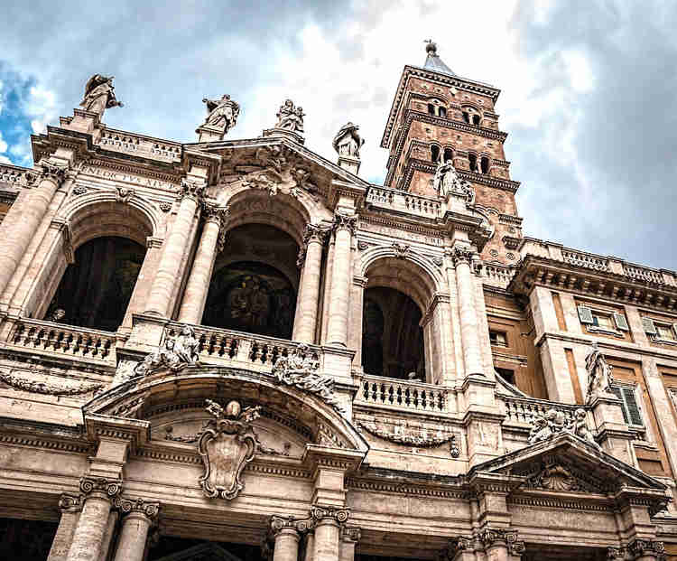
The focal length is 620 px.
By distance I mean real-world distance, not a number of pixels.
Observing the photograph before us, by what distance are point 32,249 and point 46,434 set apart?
5.67 meters

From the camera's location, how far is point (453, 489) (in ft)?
46.6

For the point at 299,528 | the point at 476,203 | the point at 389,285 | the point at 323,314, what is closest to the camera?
the point at 299,528

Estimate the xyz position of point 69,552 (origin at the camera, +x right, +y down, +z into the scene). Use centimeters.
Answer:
(-482, 488, 1119)

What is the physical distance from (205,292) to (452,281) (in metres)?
7.45

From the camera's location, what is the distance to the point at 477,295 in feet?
61.8

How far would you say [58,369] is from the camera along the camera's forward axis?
46.4 ft

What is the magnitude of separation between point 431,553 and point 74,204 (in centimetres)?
1317

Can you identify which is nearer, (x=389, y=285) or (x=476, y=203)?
(x=389, y=285)

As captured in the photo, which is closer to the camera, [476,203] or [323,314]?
[323,314]

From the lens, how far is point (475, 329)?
17.6m

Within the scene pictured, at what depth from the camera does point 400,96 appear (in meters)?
48.8

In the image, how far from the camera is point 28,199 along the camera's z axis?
17031 millimetres

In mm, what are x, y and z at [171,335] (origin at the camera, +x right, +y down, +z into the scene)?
(-4005, 1317, 14906)

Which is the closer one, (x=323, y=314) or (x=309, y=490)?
(x=309, y=490)

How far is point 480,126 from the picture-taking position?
4444cm

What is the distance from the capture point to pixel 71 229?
57.4 ft

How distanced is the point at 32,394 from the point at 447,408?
9.84 meters

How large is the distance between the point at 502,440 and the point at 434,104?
34.2 m

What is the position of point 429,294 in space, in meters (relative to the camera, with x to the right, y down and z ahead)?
(2.82, 0.45, 19.34)

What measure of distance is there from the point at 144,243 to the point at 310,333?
5.98 metres

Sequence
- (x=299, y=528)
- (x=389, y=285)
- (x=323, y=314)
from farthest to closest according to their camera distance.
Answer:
(x=389, y=285) > (x=323, y=314) > (x=299, y=528)

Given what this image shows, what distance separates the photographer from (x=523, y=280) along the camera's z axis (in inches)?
925
